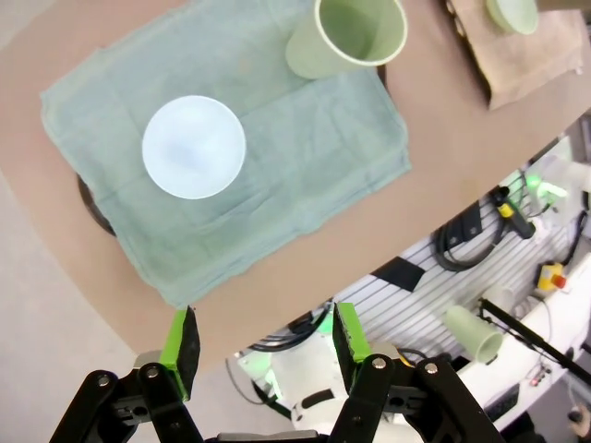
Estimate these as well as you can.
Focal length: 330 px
pixel 149,45 depth value ... 0.345m
depth excess of pixel 200,329 over the pale blue bowl at 192,147 ... 0.129m
pixel 464,116/the light green cup at 350,35 farther from lens ... Pixel 464,116
more distant of pixel 159,176 / pixel 507,301 ... Pixel 507,301
viewer distance to pixel 511,139 ... 0.498m
depth at pixel 484,223 ... 0.710m
